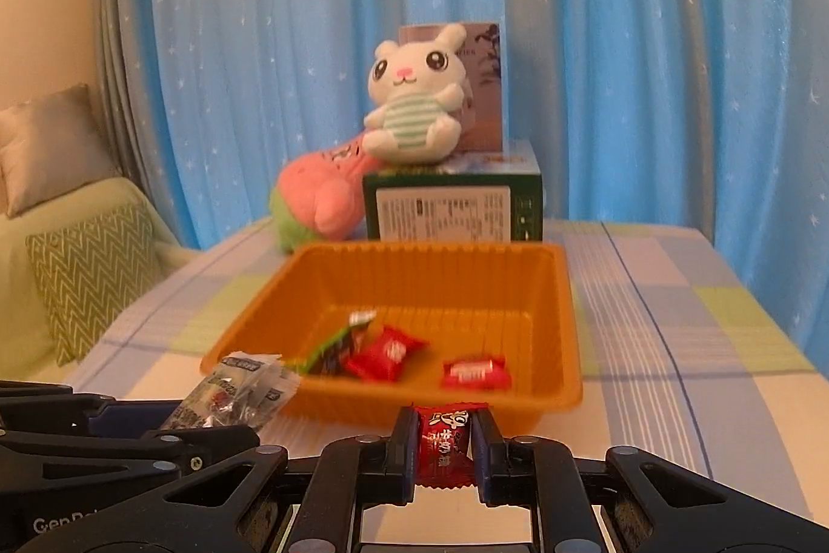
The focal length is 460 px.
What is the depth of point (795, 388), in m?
0.320
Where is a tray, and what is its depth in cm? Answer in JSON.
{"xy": [504, 300], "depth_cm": 44.8}
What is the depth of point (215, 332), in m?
0.464
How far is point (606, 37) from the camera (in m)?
0.650
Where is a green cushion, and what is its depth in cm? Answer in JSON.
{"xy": [93, 267], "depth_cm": 95.8}
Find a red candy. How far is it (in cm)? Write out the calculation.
Location: (477, 372)
Opposite edges: (443, 372), (508, 372)
Span in the image = 508 - 443 = 65 px
True span ≈ 4.8 cm
Distance from the camera = focal length * true span / span in the image = 460 * 4.8 / 65 = 34.0 cm
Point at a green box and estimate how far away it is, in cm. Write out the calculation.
Location: (477, 196)
Opposite edges: (364, 196), (542, 190)
Span in the image = sqrt((542 - 364)^2 + (196 - 190)^2) = 178 px
True span ≈ 20.3 cm
Distance from the camera = focal length * true span / span in the image = 460 * 20.3 / 178 = 52.5 cm
